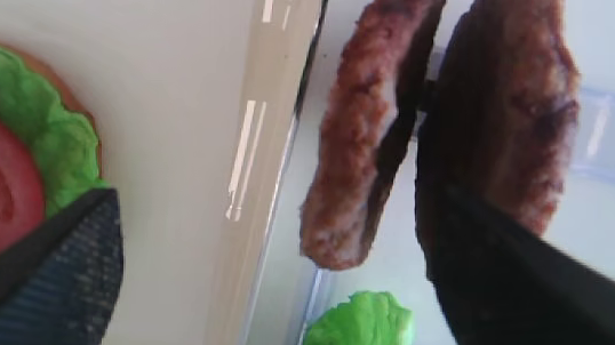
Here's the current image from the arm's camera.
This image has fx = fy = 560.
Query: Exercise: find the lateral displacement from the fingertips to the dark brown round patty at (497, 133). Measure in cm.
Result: 5 cm to the right.
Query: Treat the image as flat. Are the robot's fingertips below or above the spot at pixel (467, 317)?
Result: Above.
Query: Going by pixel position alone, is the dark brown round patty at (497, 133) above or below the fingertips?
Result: Above.
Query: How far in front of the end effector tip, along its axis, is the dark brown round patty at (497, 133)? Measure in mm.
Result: Around 11 mm.
